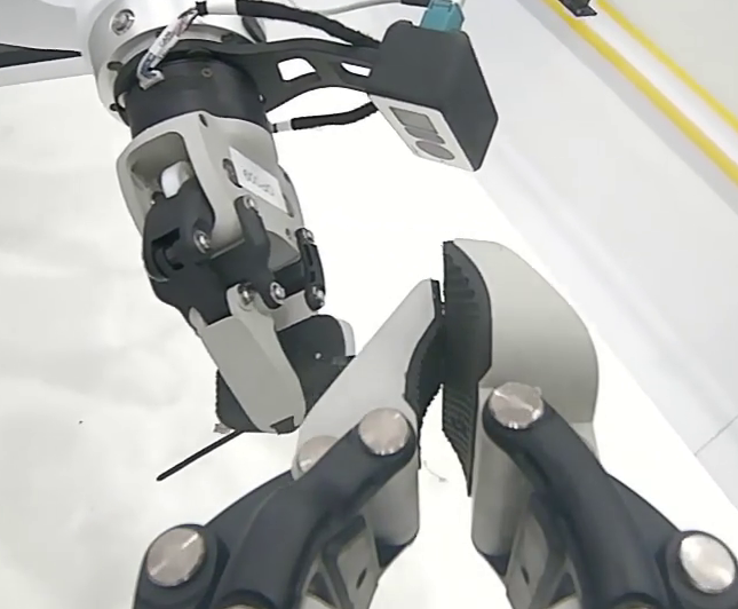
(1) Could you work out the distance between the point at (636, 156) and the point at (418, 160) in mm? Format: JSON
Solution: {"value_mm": 1248}
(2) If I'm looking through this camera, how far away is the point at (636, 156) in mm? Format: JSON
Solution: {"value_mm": 1565}
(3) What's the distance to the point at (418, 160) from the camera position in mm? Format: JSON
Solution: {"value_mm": 606}
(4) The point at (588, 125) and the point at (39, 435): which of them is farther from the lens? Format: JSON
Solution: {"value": "point at (588, 125)"}
